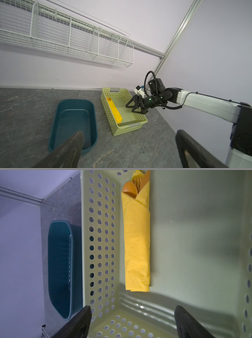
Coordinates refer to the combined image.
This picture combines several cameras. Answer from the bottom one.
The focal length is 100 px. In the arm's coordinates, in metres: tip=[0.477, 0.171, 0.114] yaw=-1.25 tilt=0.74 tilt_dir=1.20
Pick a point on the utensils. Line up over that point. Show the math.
Utensils: at (134, 185)
Spot straight below the gripper: (162, 285)
Error right in the image ≈ -0.040 m
Error up in the image ≈ 0.160 m
Image right, in the arm's axes = (cos(yaw), sin(yaw)) = (cos(-1.25), sin(-1.25)) = (0.315, -0.949)
Image up, in the arm's axes = (-sin(yaw), cos(yaw)) = (0.949, 0.315)
Move = error right · image right + error up · image up = -0.040 · (0.315, -0.949) + 0.160 · (0.949, 0.315) = (0.139, 0.088) m
Target = tip + move = (0.477, 0.171) + (0.139, 0.088) = (0.616, 0.259) m
Length of the move = √(0.139² + 0.088²) = 0.165 m
Already lined up (within 0.02 m)? 0.165 ≥ 0.02, so no
